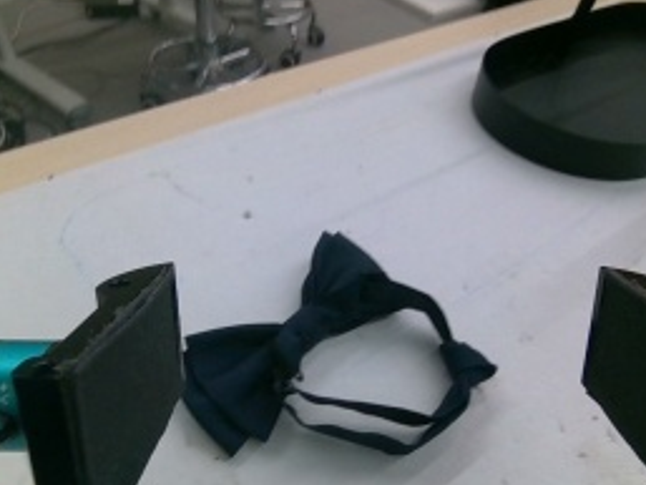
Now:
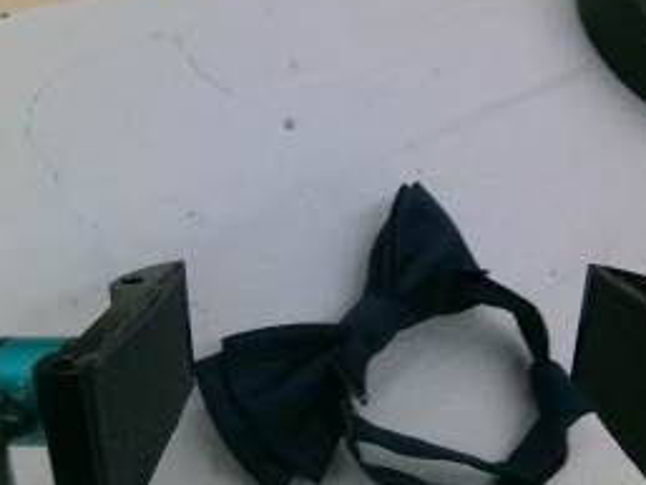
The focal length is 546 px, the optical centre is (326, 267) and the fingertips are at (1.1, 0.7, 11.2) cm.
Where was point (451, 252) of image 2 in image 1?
[365, 270]
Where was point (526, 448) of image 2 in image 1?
[443, 405]
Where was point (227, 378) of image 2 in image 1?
[190, 366]
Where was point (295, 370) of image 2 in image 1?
[243, 358]
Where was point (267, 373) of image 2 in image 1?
[221, 360]
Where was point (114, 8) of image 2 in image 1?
[124, 163]
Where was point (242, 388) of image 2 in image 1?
[202, 372]
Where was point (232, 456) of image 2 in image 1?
[199, 426]
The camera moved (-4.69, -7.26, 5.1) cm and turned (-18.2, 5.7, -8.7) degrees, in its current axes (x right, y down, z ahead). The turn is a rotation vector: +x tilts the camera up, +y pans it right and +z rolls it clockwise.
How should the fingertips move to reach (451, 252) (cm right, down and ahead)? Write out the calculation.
In image 1: (365, 270)
Lens distortion: small
With the camera's turn undone = (365, 270) rotated by (18.2, -5.7, 8.7) degrees = (324, 94)
Disparity in y = 94 - 252 = -158 px
Pixels from centre = 94 - 267 = -173 px
Depth = (focal length * move down - pixels from centre * move ahead) / disparity = (546 * (-7.26) - (-173) * 5.1) / (-158) = (-3963.96 - (-882.3)) / (-158) = -3081.66 / (-158) = 19.5 cm
Right of the camera = (x - centre x) * depth / focal length = (451 - 326) * 19.5 / 546 = 4.5 cm
Down from the camera = (y - centre y) * depth / focal length = (252 - 267) * 19.5 / 546 = -0.5 cm
Offset = (right, down, depth) - fingertips = (4.5, -0.5, 19.5) - (1.1, 0.7, 11.2) = (3.4, -1.2, 8.3) cm
Would the fingertips close on that exact spot? no
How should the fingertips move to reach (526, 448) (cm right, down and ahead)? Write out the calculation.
In image 1: (443, 405)
Lens distortion: small
With the camera's turn undone = (443, 405) rotated by (18.2, -5.7, 8.7) degrees = (376, 240)
Disparity in y = 240 - 448 = -208 px
Pixels from centre = 240 - 267 = -27 px
Depth = (focal length * move down - pixels from centre * move ahead) / disparity = (546 * (-7.26) - (-27) * 5.1) / (-208) = (-3963.96 - (-137.7)) / (-208) = -3826.26 / (-208) = 18.4 cm
Right of the camera = (x - centre x) * depth / focal length = (526 - 326) * 18.4 / 546 = 6.7 cm
Down from the camera = (y - centre y) * depth / focal length = (448 - 267) * 18.4 / 546 = 6.1 cm
Offset = (right, down, depth) - fingertips = (6.7, 6.1, 18.4) - (1.1, 0.7, 11.2) = (5.6, 5.4, 7.2) cm
Would the fingertips close on that exact spot? no
